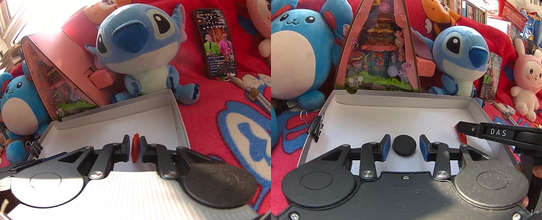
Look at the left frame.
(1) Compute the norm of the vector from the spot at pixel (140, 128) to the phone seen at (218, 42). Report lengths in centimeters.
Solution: 24.2 centimeters
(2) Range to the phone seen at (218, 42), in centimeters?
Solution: 19.8 centimeters
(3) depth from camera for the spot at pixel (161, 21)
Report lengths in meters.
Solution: 0.142 meters
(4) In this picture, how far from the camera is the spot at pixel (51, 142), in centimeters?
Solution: 24.8 centimeters
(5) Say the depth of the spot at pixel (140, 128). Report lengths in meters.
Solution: 0.193 meters
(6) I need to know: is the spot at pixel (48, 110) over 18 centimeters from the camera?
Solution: Yes
